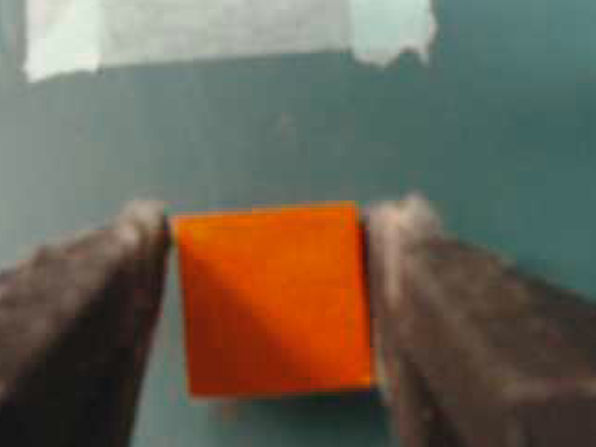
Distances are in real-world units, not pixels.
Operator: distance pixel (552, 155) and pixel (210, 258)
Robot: 5.6 centimetres
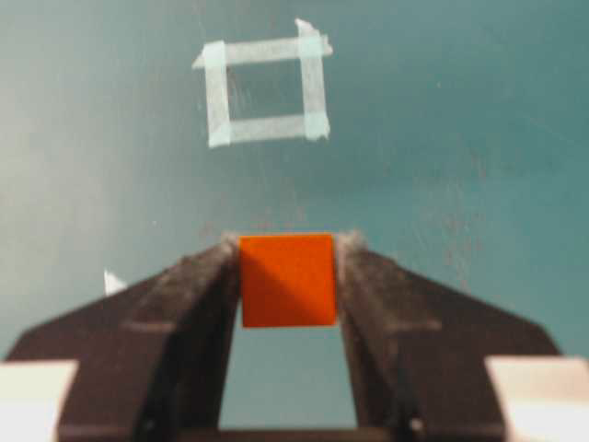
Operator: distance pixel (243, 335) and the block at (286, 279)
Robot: 15.1 centimetres
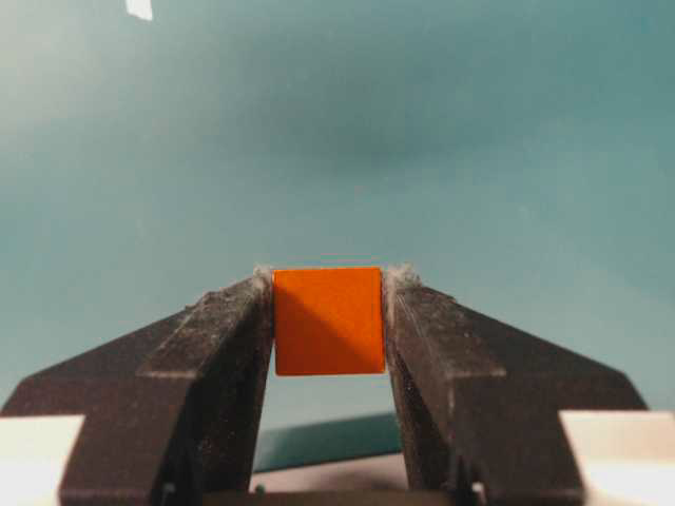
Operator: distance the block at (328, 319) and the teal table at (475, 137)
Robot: 19.7 centimetres
